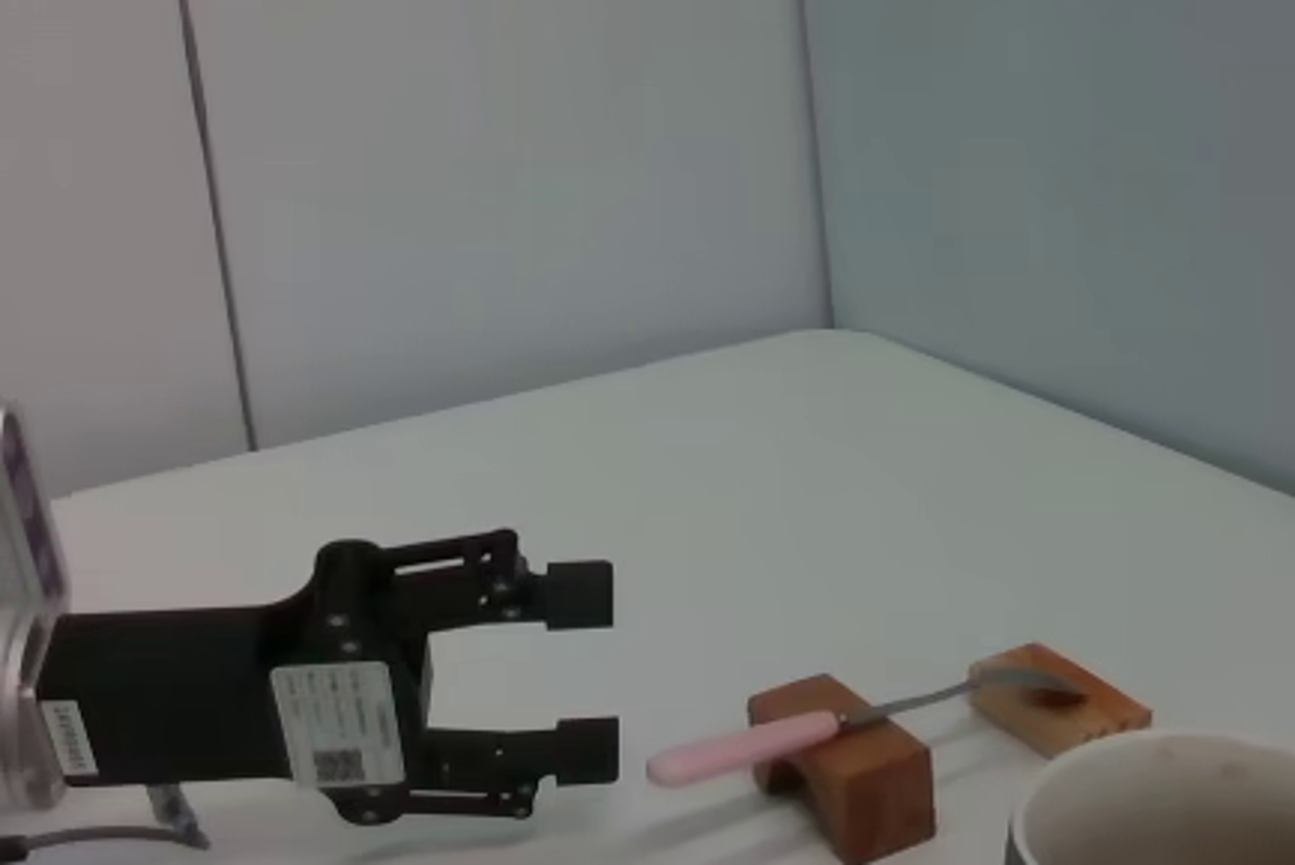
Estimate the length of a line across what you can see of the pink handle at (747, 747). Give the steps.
Actual size ≈ 5.8 cm
Edge pixels: (647, 776), (840, 721)
Size in pixels = √((840 - 647)² + (776 - 721)²) = 201 px
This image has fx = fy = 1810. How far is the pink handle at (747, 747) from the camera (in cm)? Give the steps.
Distance from the camera = focal length · actual size / size in pixels = 1810 · 5.8 / 201 = 52.2 cm
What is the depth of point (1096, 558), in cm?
72.1
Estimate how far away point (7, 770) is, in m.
0.462
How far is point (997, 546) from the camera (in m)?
0.741
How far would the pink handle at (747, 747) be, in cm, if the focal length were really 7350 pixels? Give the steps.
Distance from the camera = focal length · actual size / size in pixels = 7350 · 5.8 / 201 = 212.1 cm
